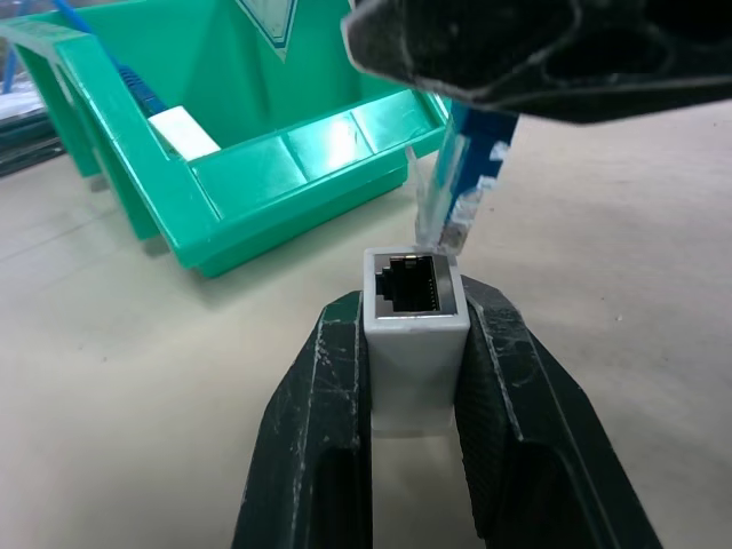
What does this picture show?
A black robotic gripper holds a white piece with a network-style socket above a pale surface, with a green plastic bin behind it and a blue cable plug close by.

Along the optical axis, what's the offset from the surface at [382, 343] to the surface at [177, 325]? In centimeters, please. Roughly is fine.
about 7cm

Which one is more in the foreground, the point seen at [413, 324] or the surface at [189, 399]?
the point seen at [413, 324]

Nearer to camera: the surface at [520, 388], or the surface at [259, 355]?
the surface at [520, 388]

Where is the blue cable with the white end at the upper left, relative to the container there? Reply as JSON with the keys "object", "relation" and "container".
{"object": "blue cable with a white end", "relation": "in", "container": "green plastic bin"}

